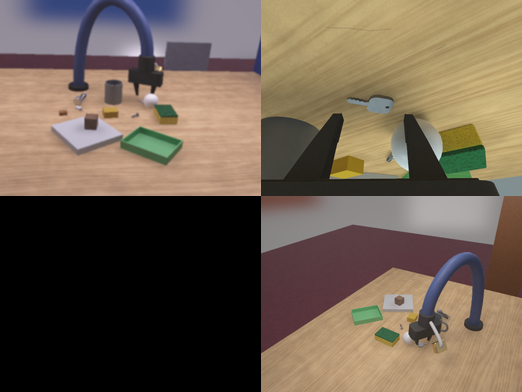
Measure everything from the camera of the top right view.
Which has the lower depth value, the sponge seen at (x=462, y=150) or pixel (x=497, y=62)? pixel (x=497, y=62)
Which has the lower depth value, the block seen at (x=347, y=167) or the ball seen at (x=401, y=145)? the ball
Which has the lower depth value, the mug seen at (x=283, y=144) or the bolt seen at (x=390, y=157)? the mug
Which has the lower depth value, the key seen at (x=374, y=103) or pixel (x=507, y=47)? pixel (x=507, y=47)
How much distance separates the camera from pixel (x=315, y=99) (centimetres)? 14.1 centimetres
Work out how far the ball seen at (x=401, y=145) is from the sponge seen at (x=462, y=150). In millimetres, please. 87 millimetres
